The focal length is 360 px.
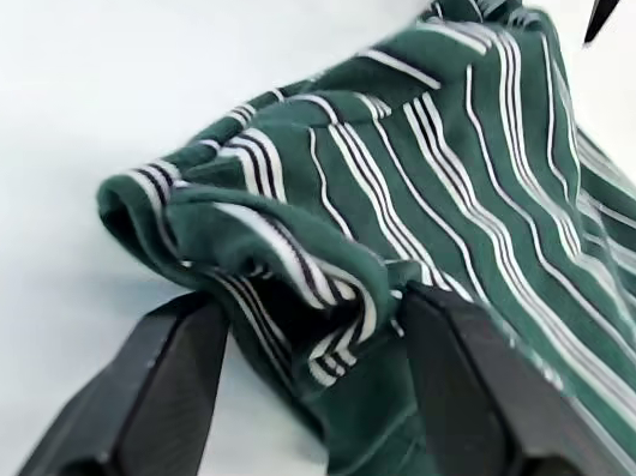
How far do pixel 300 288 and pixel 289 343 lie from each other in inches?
0.99

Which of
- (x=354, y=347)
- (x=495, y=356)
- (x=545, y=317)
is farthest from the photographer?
(x=545, y=317)

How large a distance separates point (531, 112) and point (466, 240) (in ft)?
0.257

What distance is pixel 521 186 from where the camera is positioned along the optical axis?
0.533 ft

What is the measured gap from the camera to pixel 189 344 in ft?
0.234

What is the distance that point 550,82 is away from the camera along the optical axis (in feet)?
0.577

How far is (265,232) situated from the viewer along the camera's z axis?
7.4 cm

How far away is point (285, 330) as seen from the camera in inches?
3.66

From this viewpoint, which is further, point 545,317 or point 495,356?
point 545,317

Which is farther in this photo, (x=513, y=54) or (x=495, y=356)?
(x=513, y=54)

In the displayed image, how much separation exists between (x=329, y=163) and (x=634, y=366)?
164 millimetres

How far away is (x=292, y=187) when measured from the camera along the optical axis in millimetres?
107

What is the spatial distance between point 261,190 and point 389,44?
8.3 centimetres

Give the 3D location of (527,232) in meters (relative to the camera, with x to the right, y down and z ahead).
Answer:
(0.092, -0.003, 0.158)

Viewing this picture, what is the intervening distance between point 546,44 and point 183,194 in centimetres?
19.0

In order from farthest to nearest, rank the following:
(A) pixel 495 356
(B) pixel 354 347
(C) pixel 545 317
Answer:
(C) pixel 545 317 → (B) pixel 354 347 → (A) pixel 495 356

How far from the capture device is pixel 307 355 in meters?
0.090

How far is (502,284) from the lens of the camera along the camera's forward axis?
0.145 meters

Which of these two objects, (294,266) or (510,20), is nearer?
(294,266)

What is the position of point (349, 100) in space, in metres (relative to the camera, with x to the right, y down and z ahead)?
(0.011, -0.049, 0.130)

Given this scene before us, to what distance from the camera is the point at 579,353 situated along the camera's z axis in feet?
0.496

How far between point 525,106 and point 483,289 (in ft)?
0.304

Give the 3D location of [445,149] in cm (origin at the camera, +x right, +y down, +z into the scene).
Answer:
(5.2, -3.6, 14.8)
